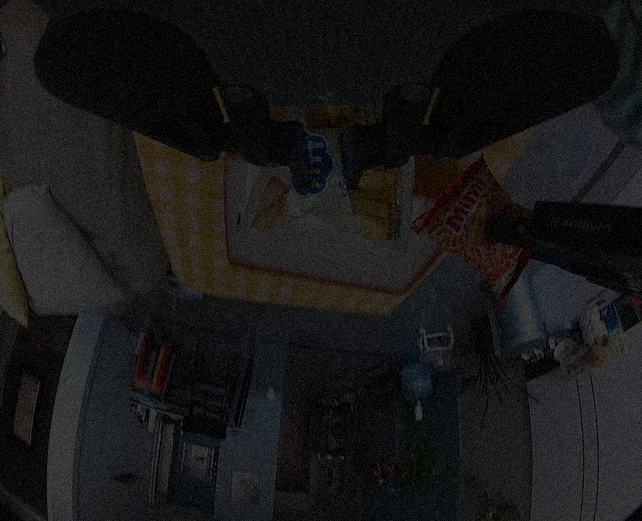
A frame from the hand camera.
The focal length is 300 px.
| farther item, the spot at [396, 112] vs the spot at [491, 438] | the spot at [491, 438] |
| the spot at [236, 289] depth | 28.1 inches |
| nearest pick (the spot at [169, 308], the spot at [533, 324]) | the spot at [533, 324] |
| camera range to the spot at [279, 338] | 84.6 inches |
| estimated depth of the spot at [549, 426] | 42.5 inches |
